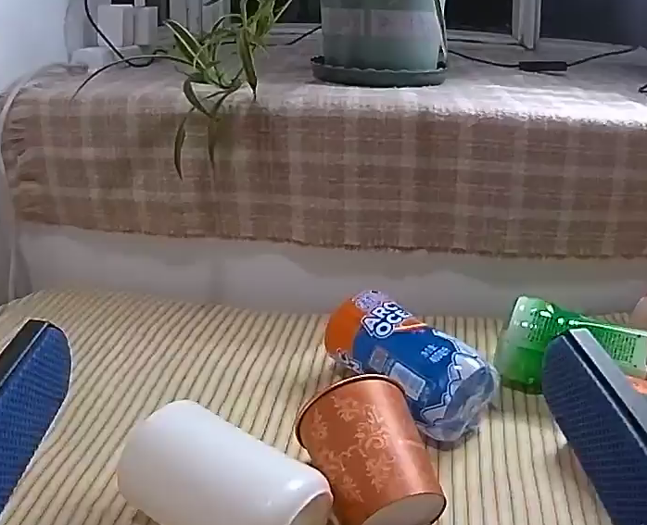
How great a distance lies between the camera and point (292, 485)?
0.866ft

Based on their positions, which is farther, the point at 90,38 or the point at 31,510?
the point at 90,38

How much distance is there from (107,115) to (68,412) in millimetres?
267

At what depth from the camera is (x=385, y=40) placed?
0.527 meters

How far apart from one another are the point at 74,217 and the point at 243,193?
180 mm

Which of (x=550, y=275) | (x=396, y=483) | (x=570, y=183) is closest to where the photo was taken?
(x=396, y=483)

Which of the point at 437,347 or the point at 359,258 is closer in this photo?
the point at 437,347

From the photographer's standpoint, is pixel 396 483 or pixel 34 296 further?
pixel 34 296

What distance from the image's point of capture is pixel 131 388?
420 mm

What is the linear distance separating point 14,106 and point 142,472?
0.400 meters

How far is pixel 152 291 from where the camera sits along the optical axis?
0.563 m

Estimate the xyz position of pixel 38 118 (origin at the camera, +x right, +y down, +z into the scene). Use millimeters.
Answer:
(-276, -131, 491)

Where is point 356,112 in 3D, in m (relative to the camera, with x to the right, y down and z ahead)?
(0.028, -0.125, 0.466)

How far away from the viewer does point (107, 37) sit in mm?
648

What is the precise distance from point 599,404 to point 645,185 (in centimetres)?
45.9

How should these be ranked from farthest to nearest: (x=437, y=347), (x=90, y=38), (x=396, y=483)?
(x=90, y=38)
(x=437, y=347)
(x=396, y=483)

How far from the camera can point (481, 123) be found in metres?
0.458

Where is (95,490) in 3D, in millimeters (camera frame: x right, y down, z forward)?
(-140, 149, 322)

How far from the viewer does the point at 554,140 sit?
0.456 m

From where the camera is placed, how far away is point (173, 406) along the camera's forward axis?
30.4 cm

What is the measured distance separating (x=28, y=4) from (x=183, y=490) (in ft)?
1.755

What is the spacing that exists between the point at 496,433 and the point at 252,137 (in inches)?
12.28

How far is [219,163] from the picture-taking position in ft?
1.618
